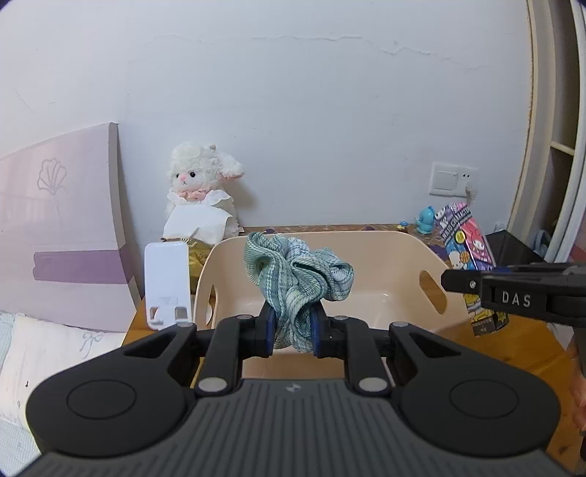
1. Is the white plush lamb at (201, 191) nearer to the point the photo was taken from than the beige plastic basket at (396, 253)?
no
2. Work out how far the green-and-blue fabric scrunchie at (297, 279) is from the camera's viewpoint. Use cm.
around 14.3 centimetres
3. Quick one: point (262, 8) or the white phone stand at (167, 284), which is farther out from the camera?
point (262, 8)
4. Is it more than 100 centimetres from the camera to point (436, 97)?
no
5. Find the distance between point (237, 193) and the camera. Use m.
around 0.628 metres
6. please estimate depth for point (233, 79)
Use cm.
around 50.0 centimetres
